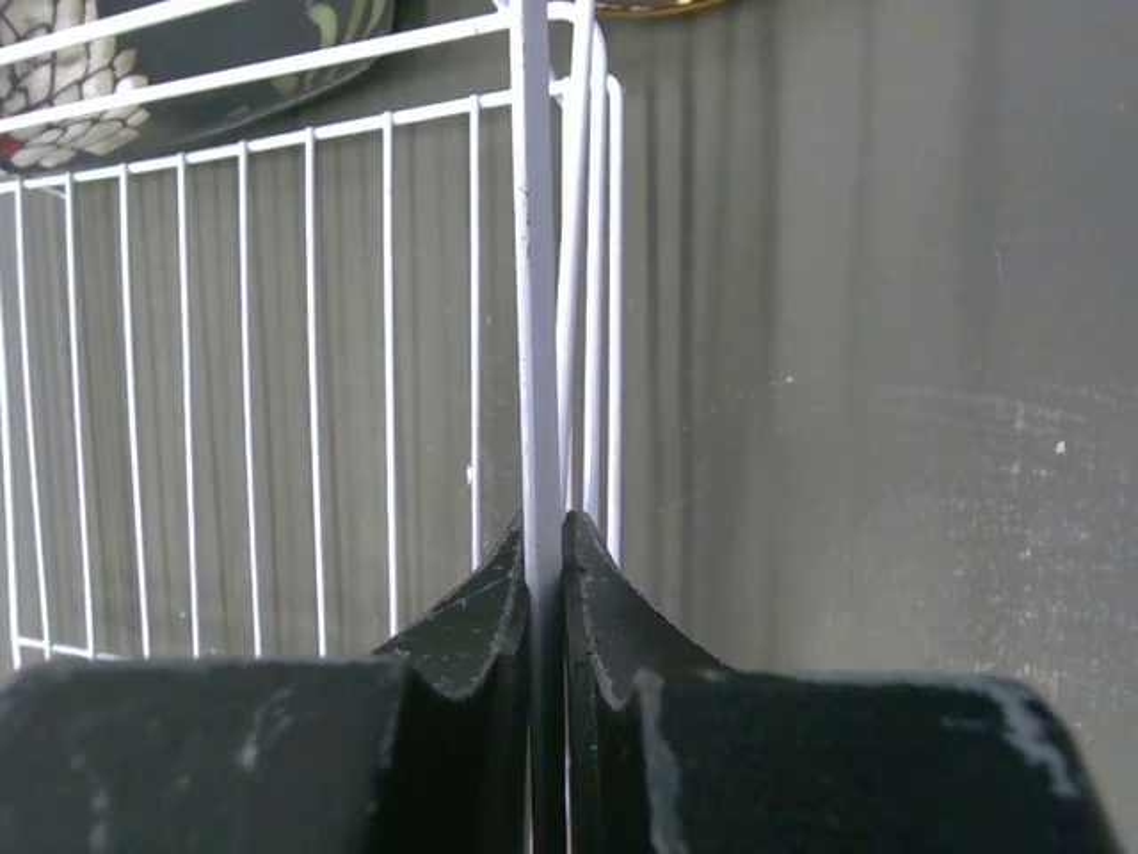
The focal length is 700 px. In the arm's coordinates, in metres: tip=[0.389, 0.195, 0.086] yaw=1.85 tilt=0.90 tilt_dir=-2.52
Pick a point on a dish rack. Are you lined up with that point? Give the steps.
Dish rack: pixel (160, 274)
Going straight down, the gripper lands at: (643, 490)
Error right in the image ≈ -0.202 m
Error up in the image ≈ 0.078 m
Image right, in the arm's axes = (cos(yaw), sin(yaw)) = (cos(1.85), sin(1.85)) = (-0.276, 0.961)
Image up, in the arm's axes = (-sin(yaw), cos(yaw)) = (-0.961, -0.276)
Move = error right × image right + error up × image up = -0.202 × (-0.276, 0.961) + 0.078 × (-0.961, -0.276) = (-0.019, -0.216) m
Goal = tip + move = (0.389, 0.195) + (-0.019, -0.216) = (0.370, -0.021) m
Length of the move = √((-0.019)² + (-0.216)²) = 0.217 m
Lined up (within 0.02 m)? 0.217 ≥ 0.02, so no
